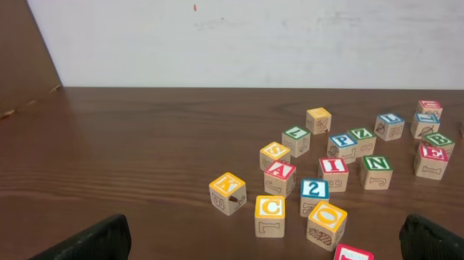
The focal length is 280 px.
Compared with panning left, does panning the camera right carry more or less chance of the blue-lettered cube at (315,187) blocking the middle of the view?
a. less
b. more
b
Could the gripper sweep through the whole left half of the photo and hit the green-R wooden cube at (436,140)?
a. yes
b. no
b
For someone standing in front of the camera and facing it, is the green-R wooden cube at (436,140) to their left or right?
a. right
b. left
b
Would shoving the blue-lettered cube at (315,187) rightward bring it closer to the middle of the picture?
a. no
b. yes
a
